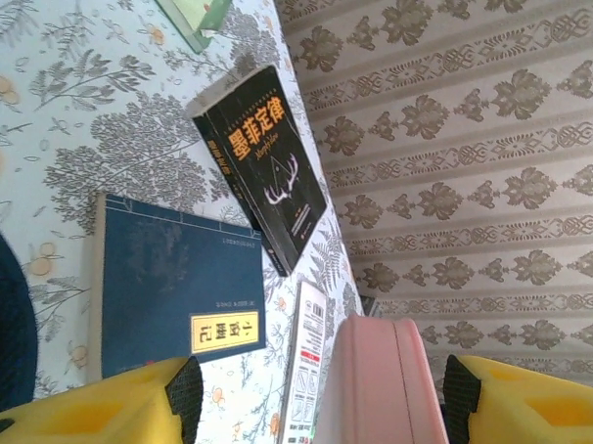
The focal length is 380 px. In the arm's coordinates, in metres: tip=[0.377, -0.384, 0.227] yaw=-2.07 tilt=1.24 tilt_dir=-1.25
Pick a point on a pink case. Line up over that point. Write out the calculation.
Pink case: pixel (387, 402)
Going straight down, the gripper lands at: (19, 371)
Gap right in the picture ≈ 0.022 m
Gap up in the picture ≈ -0.009 m
Picture right, in the arm's axes = (cos(yaw), sin(yaw)) = (cos(-2.07), sin(-2.07)) = (-0.479, -0.878)
Picture up, in the arm's axes = (-sin(yaw), cos(yaw)) = (0.878, -0.479)
Move = gap right * picture right + gap up * picture up = 0.022 * (-0.479, -0.878) + (-0.009) * (0.878, -0.479) = (-0.018, -0.015) m
Target = tip + move = (0.377, -0.384) + (-0.018, -0.015) = (0.359, -0.399) m
Length of the move = sqrt((-0.018)^2 + (-0.015)^2) = 0.023 m
Lined up already (within 0.02 m)? 0.023 >= 0.02, so no
